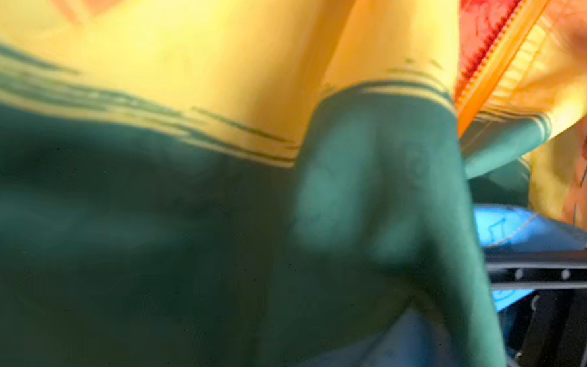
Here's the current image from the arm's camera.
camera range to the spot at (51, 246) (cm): 9.0
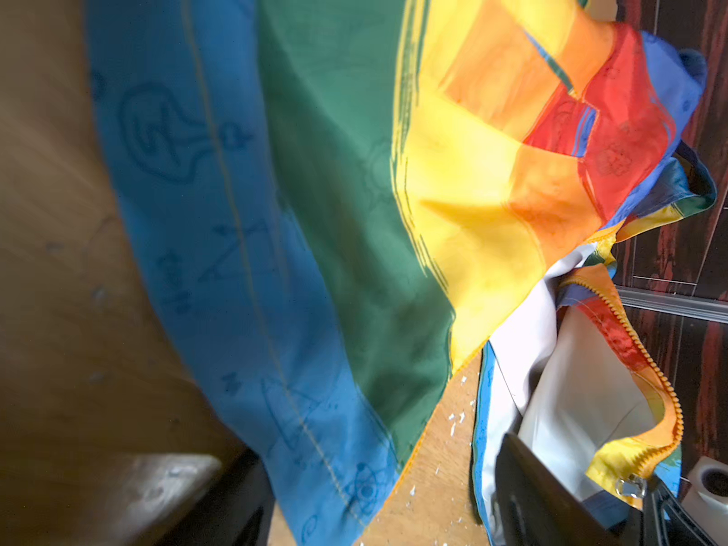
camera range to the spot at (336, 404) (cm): 9.9
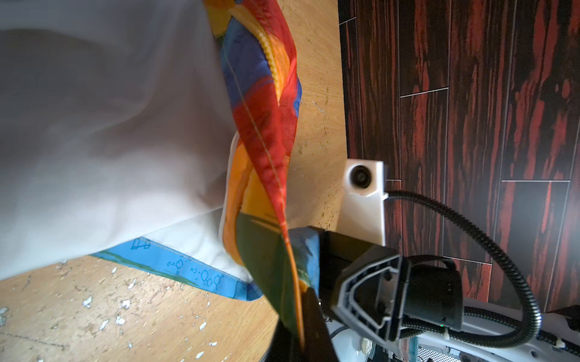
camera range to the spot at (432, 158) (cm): 56.6
